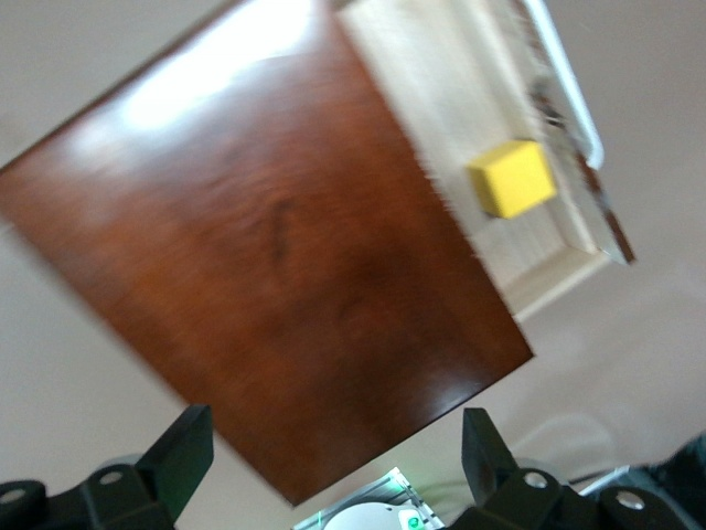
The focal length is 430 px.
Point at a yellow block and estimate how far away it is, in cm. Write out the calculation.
Position in the image: (511, 177)
Edges: (497, 148), (527, 208)
Apparent span = √((527 − 497)² + (208 − 148)²) = 67 px
Real span ≈ 6.1 cm
Depth = focal length × real span ÷ apparent span = 430 × 6.1 ÷ 67 = 39.1 cm
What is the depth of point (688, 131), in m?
0.531
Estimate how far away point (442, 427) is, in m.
0.638
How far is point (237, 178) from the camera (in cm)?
28.4
